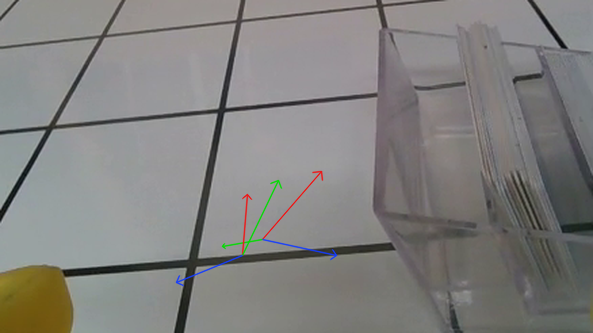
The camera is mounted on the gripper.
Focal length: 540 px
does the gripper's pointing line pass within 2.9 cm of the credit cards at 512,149 No.
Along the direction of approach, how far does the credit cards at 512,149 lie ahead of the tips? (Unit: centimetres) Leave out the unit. 7.3
